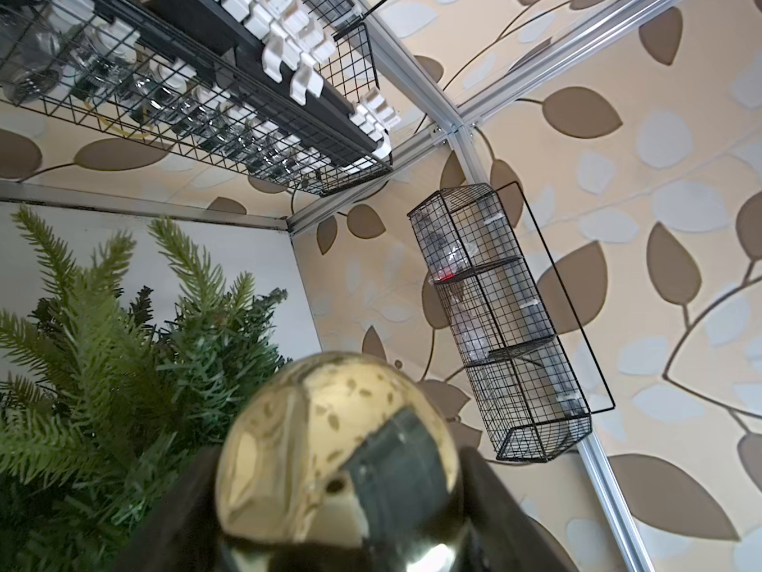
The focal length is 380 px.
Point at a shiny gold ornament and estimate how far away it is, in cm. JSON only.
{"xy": [338, 471], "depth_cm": 6.9}
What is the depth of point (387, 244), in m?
0.786
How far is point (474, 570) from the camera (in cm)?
8.0
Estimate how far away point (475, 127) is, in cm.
68.4
